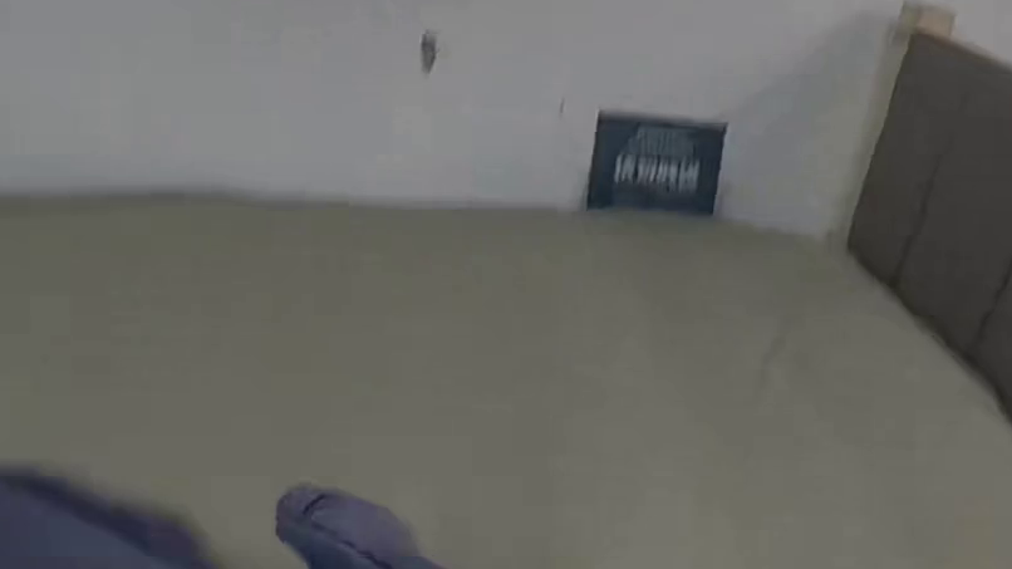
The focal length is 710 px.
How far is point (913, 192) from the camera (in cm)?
75.7
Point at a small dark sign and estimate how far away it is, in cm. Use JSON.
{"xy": [648, 165], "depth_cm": 92.0}
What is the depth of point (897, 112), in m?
0.802
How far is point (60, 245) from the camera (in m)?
0.676
